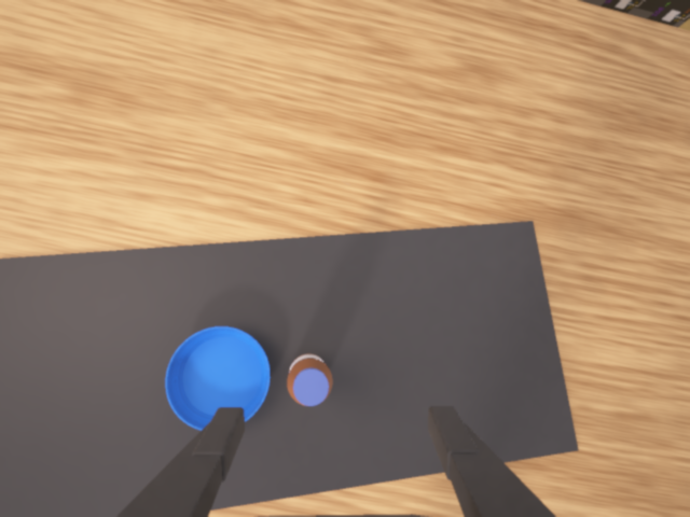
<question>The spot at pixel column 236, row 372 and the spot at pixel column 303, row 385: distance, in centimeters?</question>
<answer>13</answer>
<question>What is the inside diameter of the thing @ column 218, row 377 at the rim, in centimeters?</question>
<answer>10</answer>
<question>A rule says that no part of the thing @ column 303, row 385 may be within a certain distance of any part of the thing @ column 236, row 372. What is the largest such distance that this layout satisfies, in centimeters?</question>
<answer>2</answer>
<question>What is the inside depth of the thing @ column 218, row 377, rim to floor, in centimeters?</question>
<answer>2</answer>
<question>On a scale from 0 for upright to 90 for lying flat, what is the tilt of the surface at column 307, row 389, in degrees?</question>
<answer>90</answer>
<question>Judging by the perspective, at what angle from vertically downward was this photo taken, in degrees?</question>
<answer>13</answer>
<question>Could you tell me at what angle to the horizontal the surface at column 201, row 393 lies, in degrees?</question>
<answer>0</answer>
